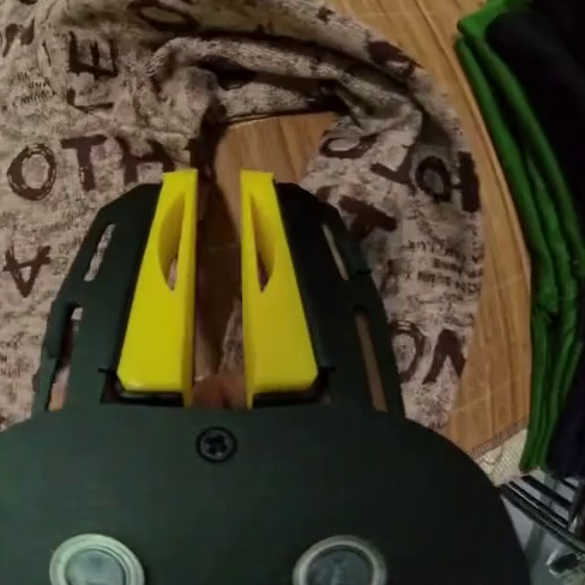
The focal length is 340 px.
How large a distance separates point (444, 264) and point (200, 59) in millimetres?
167

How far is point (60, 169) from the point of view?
0.149m

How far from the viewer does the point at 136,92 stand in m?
0.139

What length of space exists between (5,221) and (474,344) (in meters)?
0.296

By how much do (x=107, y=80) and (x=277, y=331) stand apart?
17.3 centimetres

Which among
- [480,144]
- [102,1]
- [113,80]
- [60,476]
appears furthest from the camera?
[480,144]

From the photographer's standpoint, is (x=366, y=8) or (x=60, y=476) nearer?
(x=60, y=476)

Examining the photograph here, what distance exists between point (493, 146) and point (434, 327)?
0.424 feet

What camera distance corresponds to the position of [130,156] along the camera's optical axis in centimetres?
15.2

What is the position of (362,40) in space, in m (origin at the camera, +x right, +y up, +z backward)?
(0.036, 0.104, -0.117)

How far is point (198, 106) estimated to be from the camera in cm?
14.2

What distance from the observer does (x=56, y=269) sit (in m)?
0.154

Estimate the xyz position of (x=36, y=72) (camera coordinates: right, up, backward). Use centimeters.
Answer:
(-15.7, 12.9, -13.3)

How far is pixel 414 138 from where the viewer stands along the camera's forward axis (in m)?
0.139

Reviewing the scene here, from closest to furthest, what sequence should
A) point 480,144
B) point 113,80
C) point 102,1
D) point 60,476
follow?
point 60,476 < point 102,1 < point 113,80 < point 480,144

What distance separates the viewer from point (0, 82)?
0.131 m

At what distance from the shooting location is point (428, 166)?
15.1 centimetres

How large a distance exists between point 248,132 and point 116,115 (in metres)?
0.076

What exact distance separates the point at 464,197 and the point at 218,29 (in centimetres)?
14.4

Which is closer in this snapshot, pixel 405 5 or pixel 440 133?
pixel 440 133

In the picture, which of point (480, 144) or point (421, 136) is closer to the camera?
point (421, 136)

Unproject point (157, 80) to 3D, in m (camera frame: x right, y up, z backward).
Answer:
(-0.067, 0.106, -0.136)

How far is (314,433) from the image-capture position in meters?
0.057
